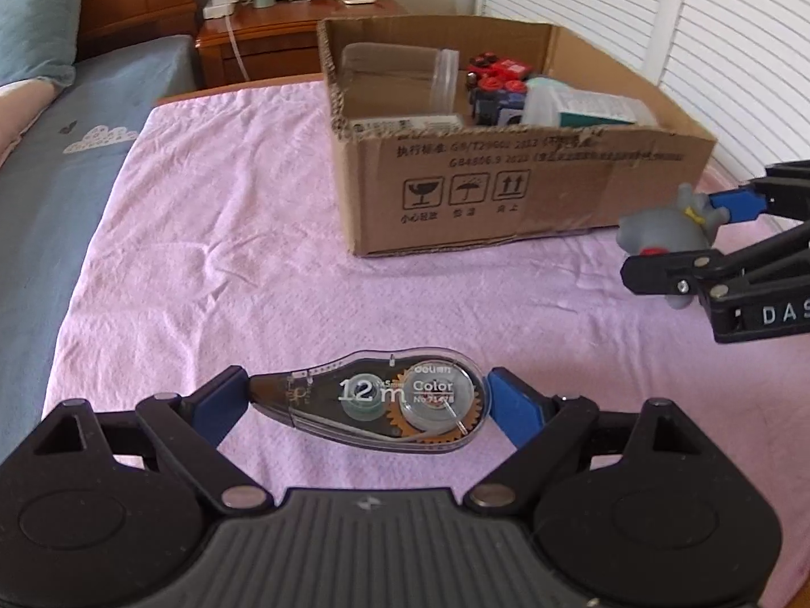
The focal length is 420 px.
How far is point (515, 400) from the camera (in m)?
0.120
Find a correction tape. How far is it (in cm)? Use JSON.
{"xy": [418, 399], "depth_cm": 13.4}
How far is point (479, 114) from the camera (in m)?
0.284
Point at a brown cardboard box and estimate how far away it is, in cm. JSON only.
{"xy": [542, 181], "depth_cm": 21.0}
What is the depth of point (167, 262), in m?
0.235
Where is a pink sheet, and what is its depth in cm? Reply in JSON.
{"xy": [217, 258], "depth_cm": 23.5}
